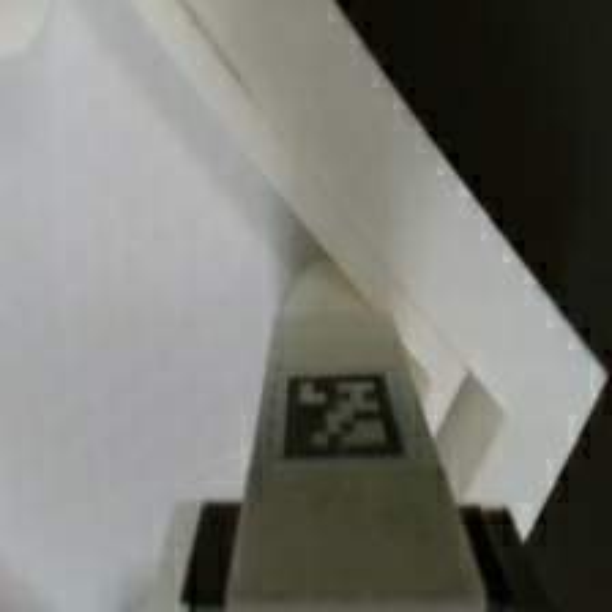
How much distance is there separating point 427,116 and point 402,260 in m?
0.034

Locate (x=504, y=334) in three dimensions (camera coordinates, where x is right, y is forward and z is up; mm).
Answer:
(50, 112, -5)

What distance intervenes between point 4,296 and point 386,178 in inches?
4.69

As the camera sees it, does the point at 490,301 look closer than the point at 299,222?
Yes

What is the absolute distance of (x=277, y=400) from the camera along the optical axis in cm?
8.0

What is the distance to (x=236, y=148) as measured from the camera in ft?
0.419

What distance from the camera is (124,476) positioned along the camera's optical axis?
148mm

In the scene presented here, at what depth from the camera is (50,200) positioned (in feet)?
0.425

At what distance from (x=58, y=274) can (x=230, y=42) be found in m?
0.075

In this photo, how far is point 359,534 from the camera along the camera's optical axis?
5.9cm

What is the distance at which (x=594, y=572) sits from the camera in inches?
6.24

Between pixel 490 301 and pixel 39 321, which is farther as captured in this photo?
pixel 39 321

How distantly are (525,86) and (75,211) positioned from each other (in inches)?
5.33

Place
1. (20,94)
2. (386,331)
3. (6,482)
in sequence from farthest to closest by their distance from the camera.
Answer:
(6,482)
(20,94)
(386,331)

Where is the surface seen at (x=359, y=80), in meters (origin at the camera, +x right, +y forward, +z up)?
(0.011, 0.100, 0.029)

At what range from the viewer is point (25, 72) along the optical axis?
122mm

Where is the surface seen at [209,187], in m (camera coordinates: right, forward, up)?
(-0.030, 0.130, 0.019)

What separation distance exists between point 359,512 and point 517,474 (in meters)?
0.078

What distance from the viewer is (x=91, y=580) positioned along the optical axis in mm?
155

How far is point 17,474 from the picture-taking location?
0.147 meters

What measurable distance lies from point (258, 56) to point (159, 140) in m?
0.043

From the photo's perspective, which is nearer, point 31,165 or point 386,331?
point 386,331

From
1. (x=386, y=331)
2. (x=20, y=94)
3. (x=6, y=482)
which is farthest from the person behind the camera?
(x=6, y=482)
